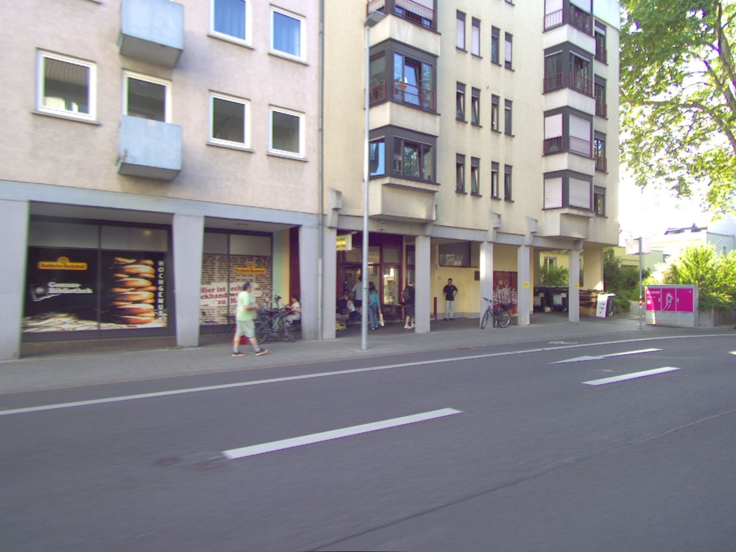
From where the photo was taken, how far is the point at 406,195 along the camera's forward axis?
14960 mm

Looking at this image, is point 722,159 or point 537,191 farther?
point 722,159

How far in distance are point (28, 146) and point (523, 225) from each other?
17.0 metres

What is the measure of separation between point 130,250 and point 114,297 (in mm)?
1440

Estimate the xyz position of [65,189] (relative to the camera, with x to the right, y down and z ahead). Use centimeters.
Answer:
(-697, -190, 1024)

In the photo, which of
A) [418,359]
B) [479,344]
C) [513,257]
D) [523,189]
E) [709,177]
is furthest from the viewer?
[709,177]

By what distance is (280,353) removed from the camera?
10.5m

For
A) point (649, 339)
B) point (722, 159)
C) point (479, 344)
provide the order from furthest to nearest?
point (722, 159)
point (649, 339)
point (479, 344)

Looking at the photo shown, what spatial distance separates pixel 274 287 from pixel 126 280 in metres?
4.80

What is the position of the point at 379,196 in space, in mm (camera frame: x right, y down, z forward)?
(372, -2415, 14316)

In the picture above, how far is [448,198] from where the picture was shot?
55.9 feet

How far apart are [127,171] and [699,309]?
2352cm

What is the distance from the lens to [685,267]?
2288 centimetres

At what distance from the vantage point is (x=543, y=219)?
20.0 metres

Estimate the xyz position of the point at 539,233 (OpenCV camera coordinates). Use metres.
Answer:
(7.57, -1.80, 20.29)

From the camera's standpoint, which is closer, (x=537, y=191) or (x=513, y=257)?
(x=537, y=191)

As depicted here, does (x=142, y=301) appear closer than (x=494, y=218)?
Yes

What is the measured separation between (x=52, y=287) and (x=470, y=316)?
1539 cm

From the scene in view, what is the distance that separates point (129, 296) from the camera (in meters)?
13.6

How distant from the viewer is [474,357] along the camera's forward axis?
993 centimetres

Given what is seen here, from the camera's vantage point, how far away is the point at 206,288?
49.0 ft

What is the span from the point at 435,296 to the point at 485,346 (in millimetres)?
8932

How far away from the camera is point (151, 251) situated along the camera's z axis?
13943 mm
